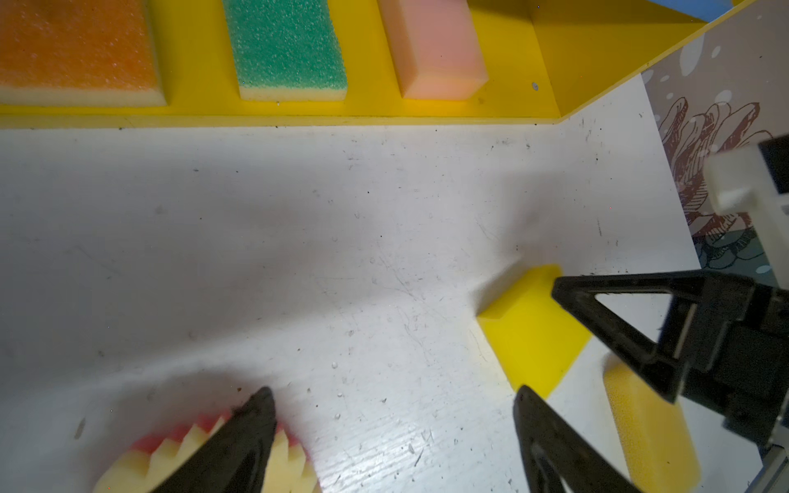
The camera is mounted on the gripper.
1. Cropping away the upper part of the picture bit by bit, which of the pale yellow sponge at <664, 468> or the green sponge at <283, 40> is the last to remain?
the pale yellow sponge
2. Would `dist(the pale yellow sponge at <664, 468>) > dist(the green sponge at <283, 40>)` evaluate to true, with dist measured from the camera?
yes
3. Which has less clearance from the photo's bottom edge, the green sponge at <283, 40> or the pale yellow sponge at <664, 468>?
the pale yellow sponge
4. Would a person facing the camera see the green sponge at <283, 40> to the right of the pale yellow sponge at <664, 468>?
yes
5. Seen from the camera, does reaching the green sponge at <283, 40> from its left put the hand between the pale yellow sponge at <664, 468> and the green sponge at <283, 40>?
no
